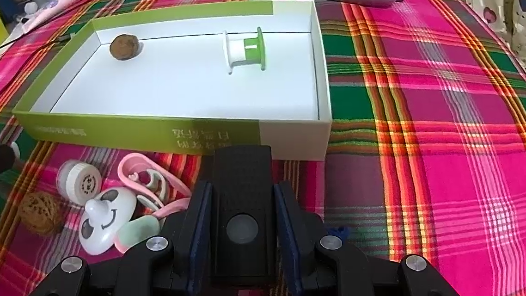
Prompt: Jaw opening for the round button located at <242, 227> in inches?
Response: 0.5 inches

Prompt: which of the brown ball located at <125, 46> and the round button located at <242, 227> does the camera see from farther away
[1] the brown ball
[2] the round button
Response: [1] the brown ball

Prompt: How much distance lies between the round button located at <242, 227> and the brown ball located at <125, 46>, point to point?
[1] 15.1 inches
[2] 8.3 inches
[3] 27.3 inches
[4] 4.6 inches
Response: [2] 8.3 inches

